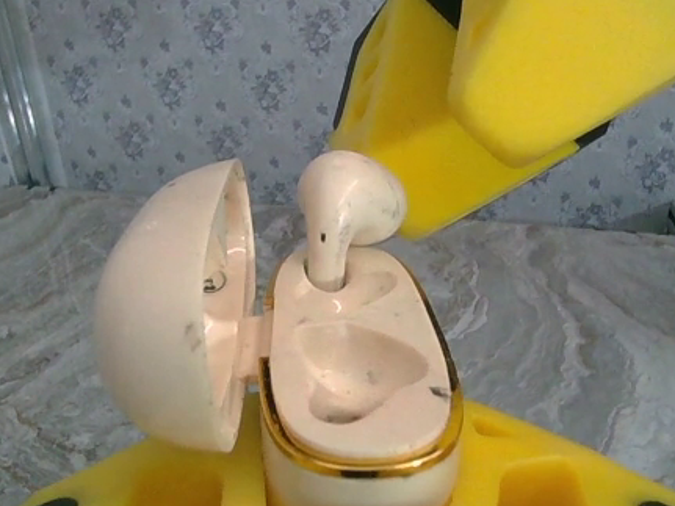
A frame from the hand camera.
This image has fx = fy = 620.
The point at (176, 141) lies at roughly 70.1 centimetres from the camera.
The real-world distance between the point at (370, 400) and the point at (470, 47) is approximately 4.3 centimetres.
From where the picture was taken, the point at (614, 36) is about 6.8 centimetres away.
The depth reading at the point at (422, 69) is 11.3 centimetres.
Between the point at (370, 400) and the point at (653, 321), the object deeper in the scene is the point at (653, 321).
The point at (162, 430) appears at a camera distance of 6.6 centimetres.
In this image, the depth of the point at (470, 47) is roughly 7.3 centimetres.
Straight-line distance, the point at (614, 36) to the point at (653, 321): 44.4 centimetres.
